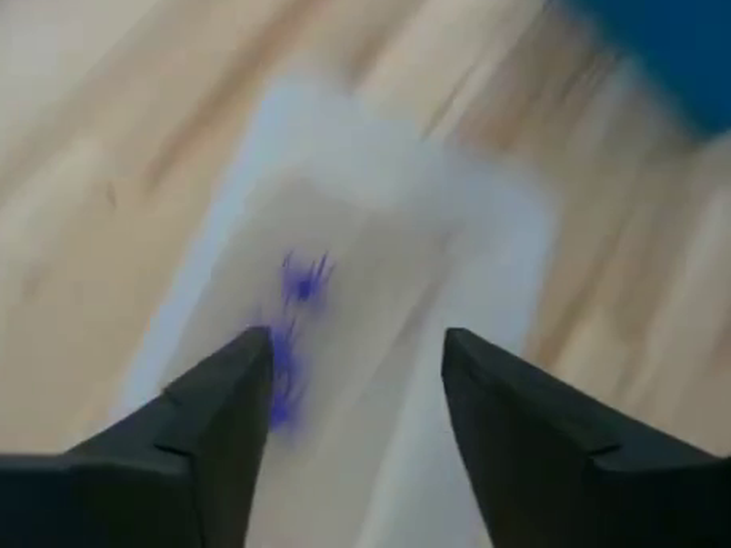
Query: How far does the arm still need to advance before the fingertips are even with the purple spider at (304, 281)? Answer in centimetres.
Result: 13.1cm
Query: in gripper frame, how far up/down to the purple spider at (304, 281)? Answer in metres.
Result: down 0.036m
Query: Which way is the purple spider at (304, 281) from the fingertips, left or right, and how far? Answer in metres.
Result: left 0.016m
